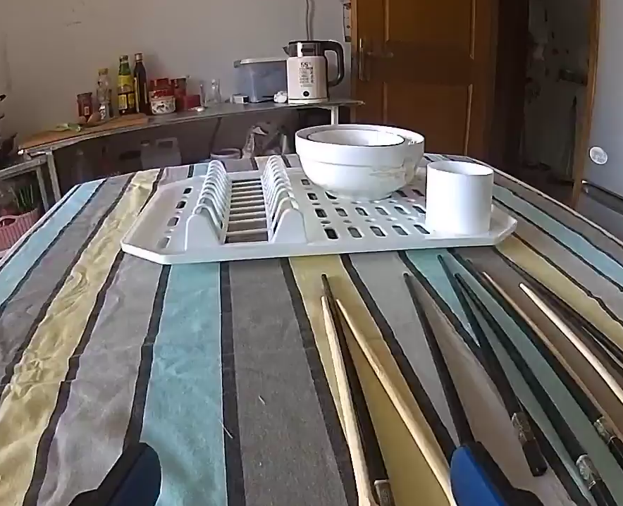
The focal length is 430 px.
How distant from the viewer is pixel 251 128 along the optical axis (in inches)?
66.91

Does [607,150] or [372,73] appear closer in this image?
[607,150]

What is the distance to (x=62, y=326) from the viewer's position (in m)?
0.29

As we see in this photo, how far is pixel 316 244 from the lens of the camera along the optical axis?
1.237 feet

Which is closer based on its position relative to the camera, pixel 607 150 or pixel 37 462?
pixel 37 462

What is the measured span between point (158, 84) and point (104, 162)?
1.256 feet

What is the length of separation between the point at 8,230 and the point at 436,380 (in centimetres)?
139.8

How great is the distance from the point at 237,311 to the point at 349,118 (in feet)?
5.04

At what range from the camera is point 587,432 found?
0.619ft

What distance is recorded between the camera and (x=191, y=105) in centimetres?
163.0

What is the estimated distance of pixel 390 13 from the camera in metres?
1.57

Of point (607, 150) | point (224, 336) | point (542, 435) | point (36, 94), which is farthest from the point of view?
point (36, 94)

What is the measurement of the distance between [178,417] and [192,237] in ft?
0.64

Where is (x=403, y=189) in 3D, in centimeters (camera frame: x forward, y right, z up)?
(55.7, 11.9, 8.5)

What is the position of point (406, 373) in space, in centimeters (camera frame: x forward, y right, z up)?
(23.9, 5.5, -6.9)

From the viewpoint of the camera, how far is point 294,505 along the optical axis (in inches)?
6.29

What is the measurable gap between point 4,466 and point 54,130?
1.45m

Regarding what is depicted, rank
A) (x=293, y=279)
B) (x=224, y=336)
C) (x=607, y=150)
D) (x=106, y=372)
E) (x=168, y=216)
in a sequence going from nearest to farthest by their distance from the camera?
(x=106, y=372) → (x=224, y=336) → (x=293, y=279) → (x=168, y=216) → (x=607, y=150)

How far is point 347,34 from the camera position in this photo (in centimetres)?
168.9

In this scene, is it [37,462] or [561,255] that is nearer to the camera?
[37,462]

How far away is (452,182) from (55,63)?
1.72m

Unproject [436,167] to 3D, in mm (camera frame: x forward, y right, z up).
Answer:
(436, 129, 93)

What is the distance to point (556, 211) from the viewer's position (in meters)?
0.54
